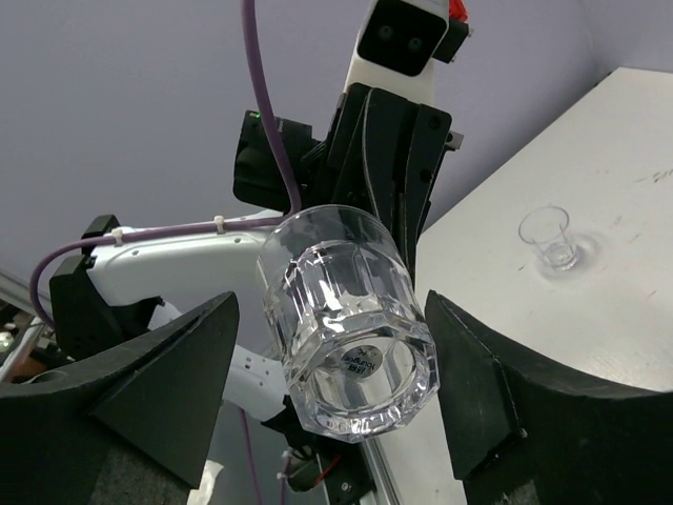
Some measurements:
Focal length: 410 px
viewer distance to pixel 191,95: 633 mm.
sensor-to-pixel 107,80 distance: 598 mm.
pixel 567,324 vs pixel 172,247 depth delta: 141 mm.
further back: pixel 179,185 or pixel 388,156: Pixel 179,185.
